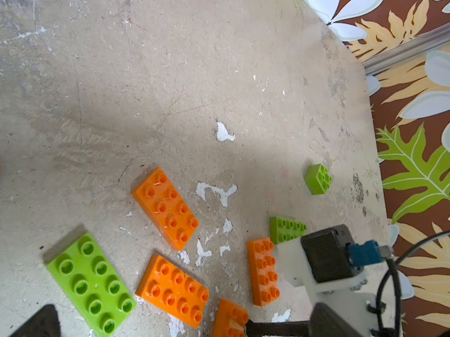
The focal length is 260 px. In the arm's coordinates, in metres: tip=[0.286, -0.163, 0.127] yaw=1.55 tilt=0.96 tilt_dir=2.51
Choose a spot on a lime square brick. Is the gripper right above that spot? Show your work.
Lime square brick: at (80, 268)
Spot straight below the gripper: (89, 287)
Error right in the image: about -0.005 m
Error up in the image: about 0.012 m
Image right, in the arm's axes = (cos(yaw), sin(yaw)) = (cos(1.55), sin(1.55)) = (0.021, 1.000)
Image up, in the arm's axes = (-sin(yaw), cos(yaw)) = (-1.000, 0.021)
Move = error right * image right + error up * image up = -0.005 * (0.021, 1.000) + 0.012 * (-1.000, 0.021) = (-0.012, -0.005) m
Goal = tip + move = (0.286, -0.163) + (-0.012, -0.005) = (0.274, -0.168) m
Distance to move = sqrt((-0.012)^2 + (-0.005)^2) = 0.013 m
Lined up (within 0.02 m)? 0.013 < 0.02, so yes
